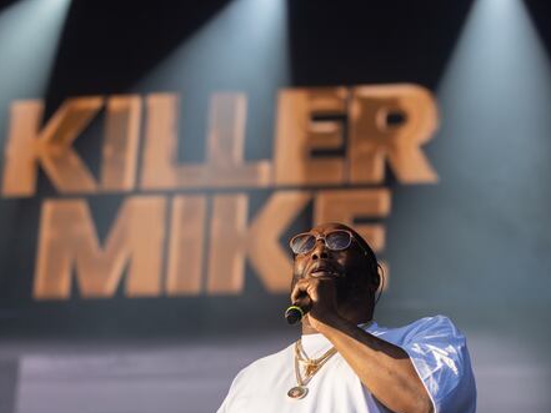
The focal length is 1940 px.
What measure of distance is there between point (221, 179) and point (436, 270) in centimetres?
122

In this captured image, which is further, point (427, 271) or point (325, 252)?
point (427, 271)

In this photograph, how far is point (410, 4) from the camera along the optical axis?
30.0 feet

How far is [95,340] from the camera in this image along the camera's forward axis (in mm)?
8812

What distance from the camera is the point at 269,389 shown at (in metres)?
3.48

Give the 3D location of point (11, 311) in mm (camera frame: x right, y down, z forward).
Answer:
(-1217, 484, 8948)

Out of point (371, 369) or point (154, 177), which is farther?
point (154, 177)

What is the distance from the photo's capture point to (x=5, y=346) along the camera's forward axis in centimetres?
885

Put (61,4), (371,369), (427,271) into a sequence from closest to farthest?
(371,369)
(427,271)
(61,4)

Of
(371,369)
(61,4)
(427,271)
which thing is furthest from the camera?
(61,4)

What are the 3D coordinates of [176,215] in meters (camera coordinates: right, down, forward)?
(-0.46, 0.04, 9.11)

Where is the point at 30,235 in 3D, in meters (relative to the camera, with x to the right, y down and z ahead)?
(-1.16, 0.14, 9.22)

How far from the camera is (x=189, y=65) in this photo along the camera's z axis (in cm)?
963

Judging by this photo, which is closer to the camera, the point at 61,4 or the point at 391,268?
the point at 391,268

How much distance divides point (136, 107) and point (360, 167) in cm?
127

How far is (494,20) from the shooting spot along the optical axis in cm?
932

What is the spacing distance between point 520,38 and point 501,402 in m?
2.07

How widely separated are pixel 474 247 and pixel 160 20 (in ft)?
7.23

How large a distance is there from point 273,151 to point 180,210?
517 millimetres

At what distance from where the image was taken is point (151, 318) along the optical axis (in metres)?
8.81

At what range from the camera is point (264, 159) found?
905cm

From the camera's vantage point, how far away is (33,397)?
28.5ft

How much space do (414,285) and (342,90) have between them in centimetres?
112
